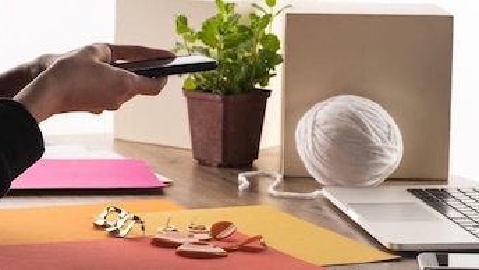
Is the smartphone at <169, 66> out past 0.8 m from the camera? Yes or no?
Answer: yes
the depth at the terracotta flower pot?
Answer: It's about 1.86 m away.
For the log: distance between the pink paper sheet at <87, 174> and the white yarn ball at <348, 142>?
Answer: Somewhere around 0.27 m.
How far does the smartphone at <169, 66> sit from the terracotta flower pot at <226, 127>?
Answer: Roughly 0.38 m.
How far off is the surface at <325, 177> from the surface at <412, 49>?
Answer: Best guess: 0.18 m.
